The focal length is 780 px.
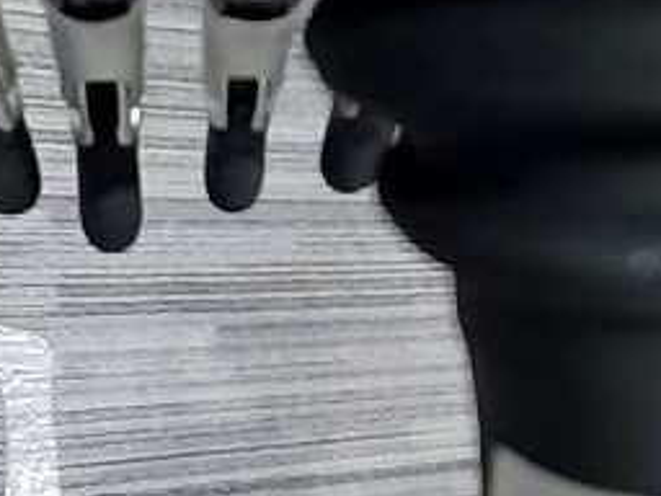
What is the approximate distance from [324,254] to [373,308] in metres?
0.065

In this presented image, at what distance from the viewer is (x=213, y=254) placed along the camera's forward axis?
637 mm

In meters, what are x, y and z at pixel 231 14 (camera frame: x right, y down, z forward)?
(-0.017, -0.037, 0.132)

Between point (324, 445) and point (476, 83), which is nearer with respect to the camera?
point (476, 83)

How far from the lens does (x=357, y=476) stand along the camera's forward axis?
647 millimetres

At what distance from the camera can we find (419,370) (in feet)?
2.317

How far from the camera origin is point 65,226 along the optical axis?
1.912ft

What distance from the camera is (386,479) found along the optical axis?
65.9cm

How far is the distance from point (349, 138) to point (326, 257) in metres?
0.538

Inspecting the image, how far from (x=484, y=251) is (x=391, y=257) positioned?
67.1 centimetres

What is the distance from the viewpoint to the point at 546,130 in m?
0.051

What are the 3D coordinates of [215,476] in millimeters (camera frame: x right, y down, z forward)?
(-88, 178, 585)

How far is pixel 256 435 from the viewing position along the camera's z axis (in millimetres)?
612

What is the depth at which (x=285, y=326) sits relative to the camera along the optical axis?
652 mm

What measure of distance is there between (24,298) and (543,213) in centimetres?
55.6

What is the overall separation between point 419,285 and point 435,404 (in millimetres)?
109

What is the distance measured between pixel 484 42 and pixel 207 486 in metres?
0.573

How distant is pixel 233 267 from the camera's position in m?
0.644

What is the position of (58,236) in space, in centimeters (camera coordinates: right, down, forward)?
(-20.8, -1.1, 57.8)
